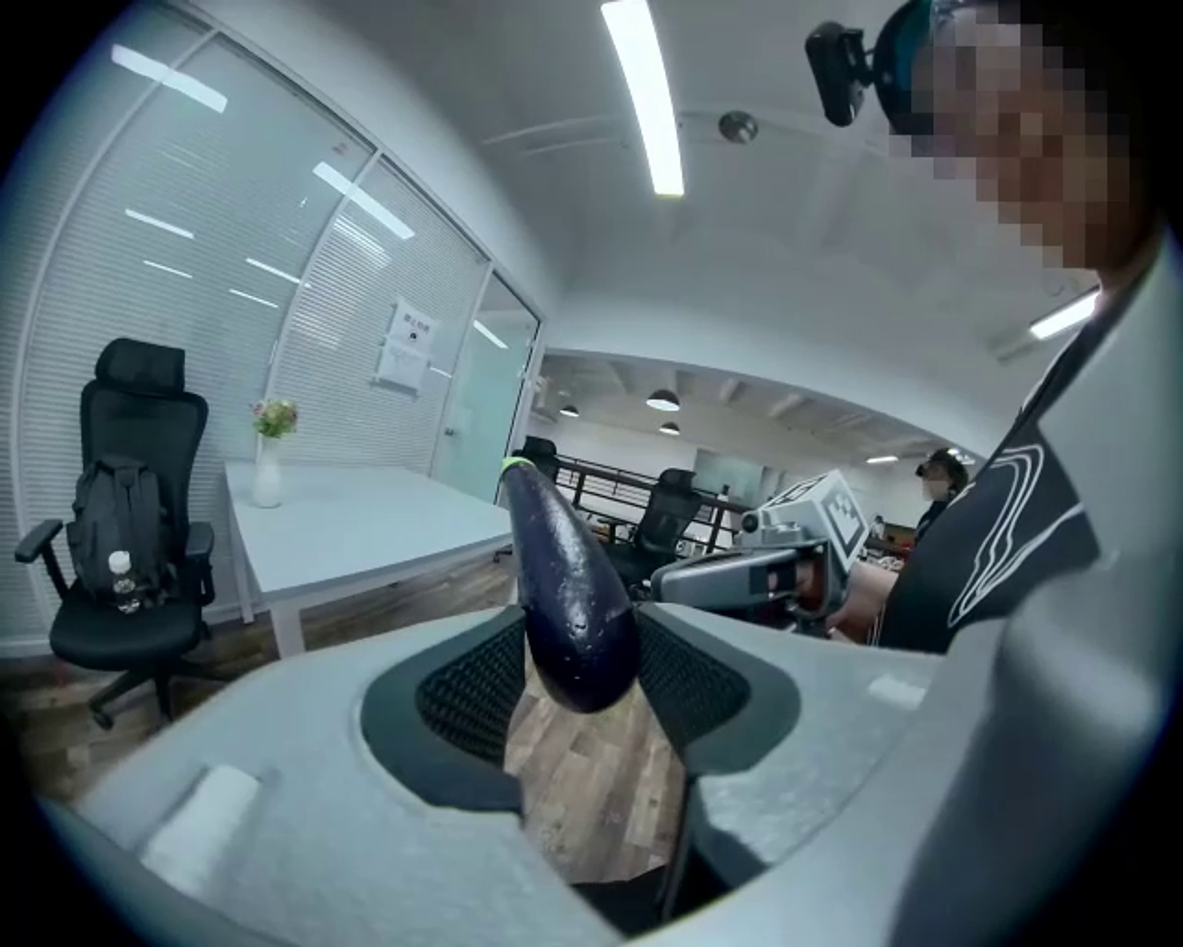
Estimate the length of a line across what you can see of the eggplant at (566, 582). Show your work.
True size ≈ 3.9 cm
Edges: (517, 593), (617, 572)
Apparent size = √((617 - 517)² + (593 - 572)²) = 102 px
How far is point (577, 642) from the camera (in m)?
0.085
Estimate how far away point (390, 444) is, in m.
1.484
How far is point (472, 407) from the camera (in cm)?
215.8
